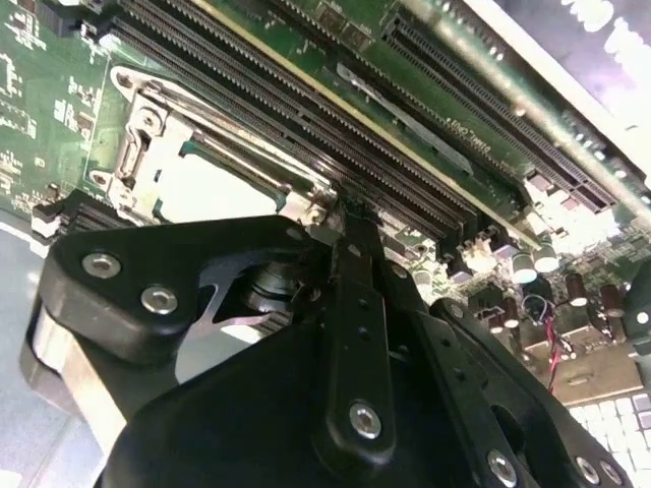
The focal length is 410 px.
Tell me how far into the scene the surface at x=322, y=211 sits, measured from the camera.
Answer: 15.5 cm
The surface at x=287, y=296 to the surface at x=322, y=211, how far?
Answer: 5.0 cm
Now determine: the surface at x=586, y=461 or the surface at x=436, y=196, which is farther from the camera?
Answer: the surface at x=436, y=196
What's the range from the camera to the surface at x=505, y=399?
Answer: 9.4 cm
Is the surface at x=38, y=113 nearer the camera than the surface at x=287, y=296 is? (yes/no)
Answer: no
